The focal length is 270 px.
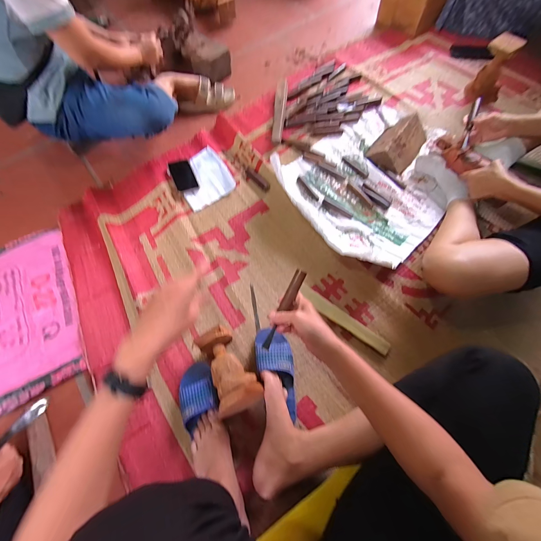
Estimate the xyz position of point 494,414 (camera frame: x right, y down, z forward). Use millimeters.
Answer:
(319, 205, 378)

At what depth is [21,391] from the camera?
0.616 m

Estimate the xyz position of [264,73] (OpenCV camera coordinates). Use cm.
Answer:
(-2.7, -83.6, 112.6)

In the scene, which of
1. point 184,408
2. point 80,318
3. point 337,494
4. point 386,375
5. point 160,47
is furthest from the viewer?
point 160,47

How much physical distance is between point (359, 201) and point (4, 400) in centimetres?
104.4

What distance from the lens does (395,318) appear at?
2.225 feet

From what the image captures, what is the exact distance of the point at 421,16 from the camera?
1086mm

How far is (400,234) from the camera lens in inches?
30.15

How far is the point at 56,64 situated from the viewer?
764mm

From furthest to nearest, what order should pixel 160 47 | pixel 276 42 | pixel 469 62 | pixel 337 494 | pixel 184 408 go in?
1. pixel 276 42
2. pixel 469 62
3. pixel 160 47
4. pixel 184 408
5. pixel 337 494

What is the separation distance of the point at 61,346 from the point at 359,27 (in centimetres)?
169.5

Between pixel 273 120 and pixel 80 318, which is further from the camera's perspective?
pixel 273 120

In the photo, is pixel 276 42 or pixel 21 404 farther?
pixel 276 42

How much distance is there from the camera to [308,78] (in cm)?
107.2

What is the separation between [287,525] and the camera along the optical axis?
0.442m

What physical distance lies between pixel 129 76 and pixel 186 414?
3.989 ft

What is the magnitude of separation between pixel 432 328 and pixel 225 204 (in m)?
0.685

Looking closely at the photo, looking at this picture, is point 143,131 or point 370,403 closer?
point 370,403

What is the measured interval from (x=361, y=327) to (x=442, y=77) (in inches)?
42.54

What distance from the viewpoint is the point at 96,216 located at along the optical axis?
0.817 meters

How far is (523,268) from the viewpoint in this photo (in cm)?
52.6

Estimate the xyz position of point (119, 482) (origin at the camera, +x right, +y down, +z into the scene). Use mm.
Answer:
(-309, 437, 547)

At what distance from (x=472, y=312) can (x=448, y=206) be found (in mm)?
306
